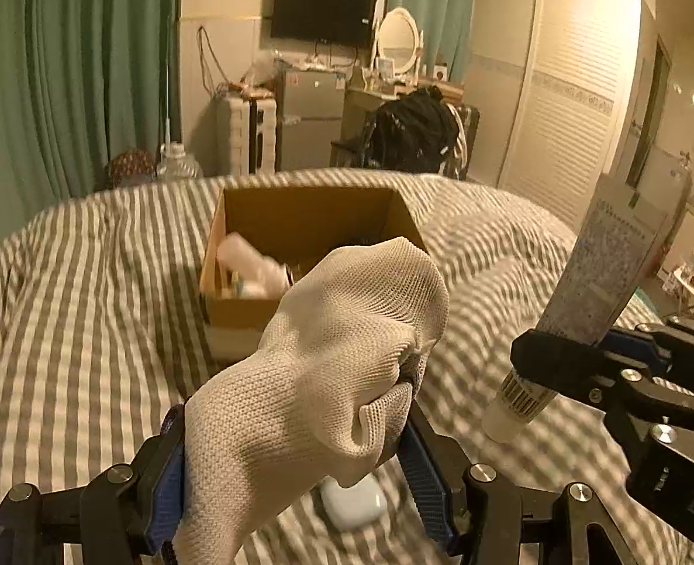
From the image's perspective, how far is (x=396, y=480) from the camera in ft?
0.930

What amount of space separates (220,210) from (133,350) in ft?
0.597

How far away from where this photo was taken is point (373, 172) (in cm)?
72.0

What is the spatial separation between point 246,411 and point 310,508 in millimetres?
227

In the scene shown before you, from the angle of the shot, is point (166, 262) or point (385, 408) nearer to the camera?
point (385, 408)

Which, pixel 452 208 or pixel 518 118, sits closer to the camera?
pixel 452 208

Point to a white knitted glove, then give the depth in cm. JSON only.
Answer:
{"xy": [314, 396], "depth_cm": 8.7}

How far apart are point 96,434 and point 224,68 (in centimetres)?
230.3

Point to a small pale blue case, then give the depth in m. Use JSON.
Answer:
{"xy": [354, 504], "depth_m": 0.250}

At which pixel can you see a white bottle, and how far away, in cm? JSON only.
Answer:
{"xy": [249, 262], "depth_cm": 36.0}

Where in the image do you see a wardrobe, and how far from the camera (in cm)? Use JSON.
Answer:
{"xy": [570, 97], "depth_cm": 193.8}

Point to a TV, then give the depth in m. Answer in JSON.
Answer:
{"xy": [322, 10], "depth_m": 1.887}

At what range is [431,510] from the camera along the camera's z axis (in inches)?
2.90

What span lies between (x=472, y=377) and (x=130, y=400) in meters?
0.311

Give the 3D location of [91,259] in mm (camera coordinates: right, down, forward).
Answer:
(-290, -32, 338)

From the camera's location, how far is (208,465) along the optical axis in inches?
3.04

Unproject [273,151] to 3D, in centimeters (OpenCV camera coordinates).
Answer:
(-40.4, -75.9, 194.6)

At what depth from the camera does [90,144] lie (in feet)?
5.685

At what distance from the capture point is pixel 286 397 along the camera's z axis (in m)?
0.089

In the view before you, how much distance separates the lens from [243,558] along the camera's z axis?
0.195m

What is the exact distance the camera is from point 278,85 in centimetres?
186.4

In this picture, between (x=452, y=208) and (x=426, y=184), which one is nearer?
(x=452, y=208)
